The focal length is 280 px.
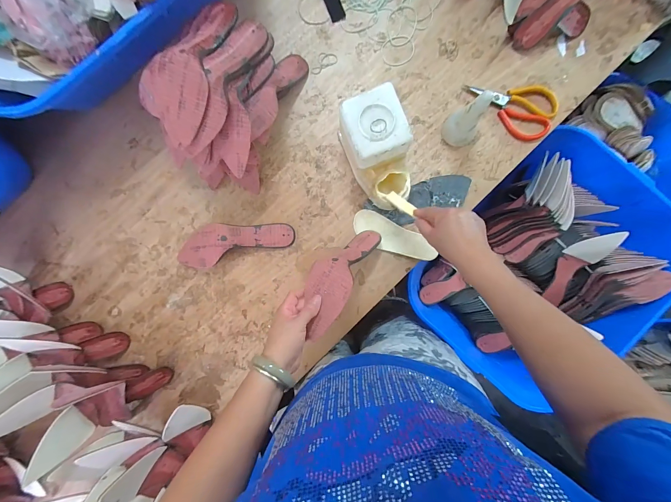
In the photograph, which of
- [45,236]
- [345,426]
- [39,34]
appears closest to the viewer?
[345,426]

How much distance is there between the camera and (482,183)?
60.9 centimetres

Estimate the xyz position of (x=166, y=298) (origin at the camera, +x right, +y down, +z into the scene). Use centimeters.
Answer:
(-38.1, 10.7, 64.1)

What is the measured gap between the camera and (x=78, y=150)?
0.662 m

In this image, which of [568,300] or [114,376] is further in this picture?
[568,300]

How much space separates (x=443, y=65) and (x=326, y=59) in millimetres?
251

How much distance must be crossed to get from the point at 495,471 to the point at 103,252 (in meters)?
0.799

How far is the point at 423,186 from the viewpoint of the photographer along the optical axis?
0.594 meters

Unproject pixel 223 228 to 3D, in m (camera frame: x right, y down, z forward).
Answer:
(-0.232, -0.046, 0.590)

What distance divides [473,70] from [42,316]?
1077mm

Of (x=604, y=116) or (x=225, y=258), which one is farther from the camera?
(x=604, y=116)

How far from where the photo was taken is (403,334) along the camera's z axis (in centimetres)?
60.2

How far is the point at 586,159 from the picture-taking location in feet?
2.391

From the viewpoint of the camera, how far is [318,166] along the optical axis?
62.5 cm

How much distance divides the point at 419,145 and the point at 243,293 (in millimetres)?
503

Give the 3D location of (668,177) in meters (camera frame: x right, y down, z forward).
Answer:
(1.391, -0.307, 1.190)

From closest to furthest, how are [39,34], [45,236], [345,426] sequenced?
[345,426] < [39,34] < [45,236]

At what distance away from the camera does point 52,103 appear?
1.589 ft

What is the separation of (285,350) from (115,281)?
505 millimetres

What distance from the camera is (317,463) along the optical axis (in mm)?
217

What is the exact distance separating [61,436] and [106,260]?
348 millimetres

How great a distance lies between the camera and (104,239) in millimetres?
653
